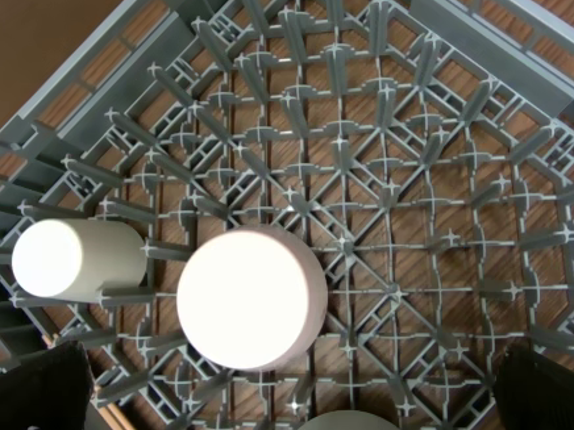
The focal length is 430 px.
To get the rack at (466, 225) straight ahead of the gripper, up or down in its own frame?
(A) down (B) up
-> (A) down
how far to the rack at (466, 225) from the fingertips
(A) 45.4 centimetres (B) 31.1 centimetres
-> (B) 31.1 centimetres
